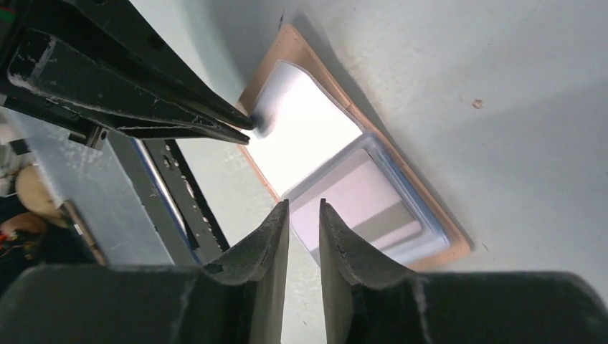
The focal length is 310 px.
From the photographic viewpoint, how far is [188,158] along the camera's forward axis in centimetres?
29.3

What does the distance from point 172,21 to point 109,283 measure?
0.252 m

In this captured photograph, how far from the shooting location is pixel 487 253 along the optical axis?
15.9 centimetres

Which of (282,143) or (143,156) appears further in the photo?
(143,156)

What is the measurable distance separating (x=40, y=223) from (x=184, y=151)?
0.790 m

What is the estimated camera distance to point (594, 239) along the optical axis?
0.427ft

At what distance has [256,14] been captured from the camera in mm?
187

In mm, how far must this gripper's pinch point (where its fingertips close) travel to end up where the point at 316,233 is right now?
71

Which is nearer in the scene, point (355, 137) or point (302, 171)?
point (355, 137)

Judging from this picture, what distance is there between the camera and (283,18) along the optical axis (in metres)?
0.177

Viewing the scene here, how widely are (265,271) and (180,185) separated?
0.895 feet

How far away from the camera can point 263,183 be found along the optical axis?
241 millimetres

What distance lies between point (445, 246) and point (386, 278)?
122mm

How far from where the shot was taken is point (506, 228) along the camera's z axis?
14.9cm

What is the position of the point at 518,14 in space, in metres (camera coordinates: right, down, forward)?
(0.081, -0.061, 0.117)

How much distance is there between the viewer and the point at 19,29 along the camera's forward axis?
4.45 inches

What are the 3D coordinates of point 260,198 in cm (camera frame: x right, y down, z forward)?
(-3.7, 2.1, 25.1)

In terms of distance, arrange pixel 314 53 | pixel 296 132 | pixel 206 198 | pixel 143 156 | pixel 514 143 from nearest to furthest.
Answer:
pixel 514 143
pixel 314 53
pixel 296 132
pixel 206 198
pixel 143 156

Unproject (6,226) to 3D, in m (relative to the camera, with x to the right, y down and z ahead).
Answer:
(-0.753, 0.137, 0.767)

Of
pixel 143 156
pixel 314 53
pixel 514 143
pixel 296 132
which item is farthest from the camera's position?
pixel 143 156

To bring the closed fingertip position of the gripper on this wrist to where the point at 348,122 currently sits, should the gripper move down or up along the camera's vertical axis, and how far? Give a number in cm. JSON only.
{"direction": "up", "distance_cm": 4.5}

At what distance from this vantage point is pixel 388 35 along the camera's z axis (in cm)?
14.8

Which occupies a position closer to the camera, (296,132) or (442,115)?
(442,115)

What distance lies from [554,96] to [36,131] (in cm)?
71.9

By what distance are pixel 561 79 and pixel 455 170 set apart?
5.5 centimetres

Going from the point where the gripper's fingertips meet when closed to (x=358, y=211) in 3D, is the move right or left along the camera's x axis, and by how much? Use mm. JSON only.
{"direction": "right", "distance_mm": 33}

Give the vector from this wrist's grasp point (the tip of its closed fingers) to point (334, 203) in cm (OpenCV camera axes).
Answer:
(1.9, 0.3, 4.6)
